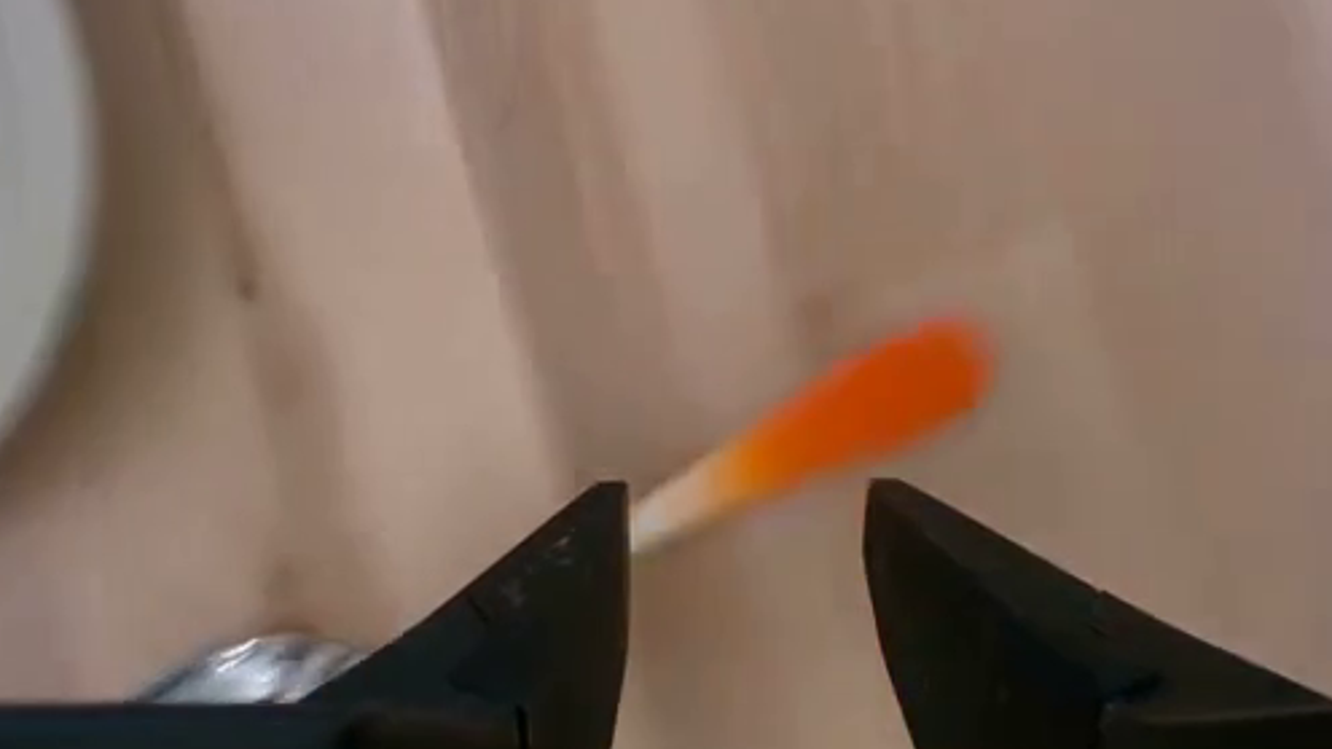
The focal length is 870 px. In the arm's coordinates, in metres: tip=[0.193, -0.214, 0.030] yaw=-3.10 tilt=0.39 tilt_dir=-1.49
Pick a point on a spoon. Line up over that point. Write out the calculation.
Spoon: at (793, 444)
Going straight down, the gripper lands at: (730, 497)
Offset right in the picture: about 0.011 m
Offset up in the picture: about 0.009 m
Picture right, in the arm's axes = (cos(yaw), sin(yaw)) = (cos(-3.10), sin(-3.10)) = (-0.999, -0.042)
Picture up, in the arm's axes = (-sin(yaw), cos(yaw)) = (0.042, -0.999)
Move = offset right * picture right + offset up * picture up = 0.011 * (-0.999, -0.042) + 0.009 * (0.042, -0.999) = (-0.011, -0.009) m
New position = tip + move = (0.193, -0.214) + (-0.011, -0.009) = (0.182, -0.223) m
Length of the move = sqrt((-0.011)^2 + (-0.009)^2) = 0.014 m
Already lined up (within 0.02 m)? 0.014 < 0.02, so yes
